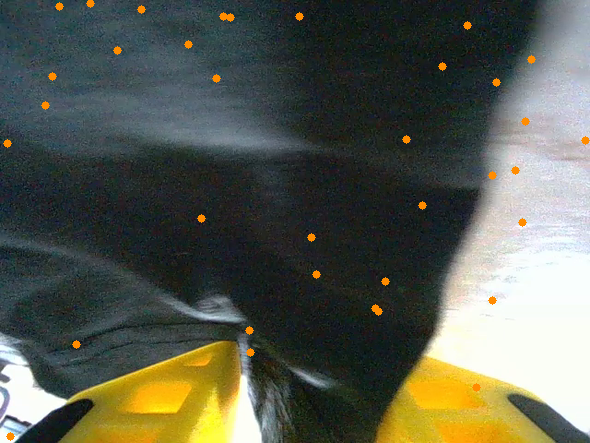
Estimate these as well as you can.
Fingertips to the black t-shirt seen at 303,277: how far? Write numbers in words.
thirty millimetres

